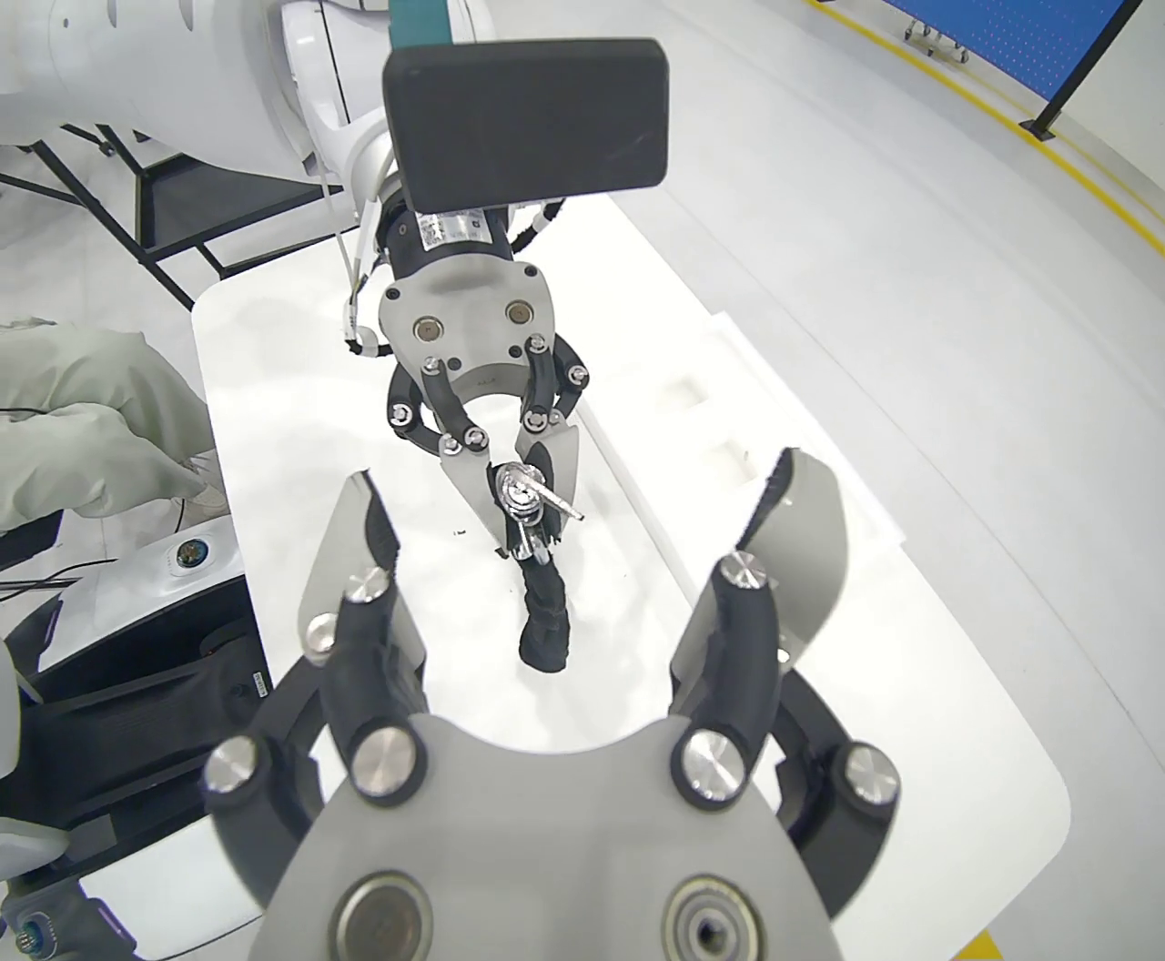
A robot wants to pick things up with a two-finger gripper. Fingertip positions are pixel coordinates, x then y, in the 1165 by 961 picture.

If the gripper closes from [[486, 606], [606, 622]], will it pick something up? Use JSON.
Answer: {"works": true}

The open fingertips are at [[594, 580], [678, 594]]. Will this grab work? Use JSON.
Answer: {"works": false, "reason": "misses"}

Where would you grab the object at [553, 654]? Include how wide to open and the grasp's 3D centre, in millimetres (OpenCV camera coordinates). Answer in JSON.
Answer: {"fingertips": [[512, 694], [585, 545]], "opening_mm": 79, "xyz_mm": [-8, 76, 216]}

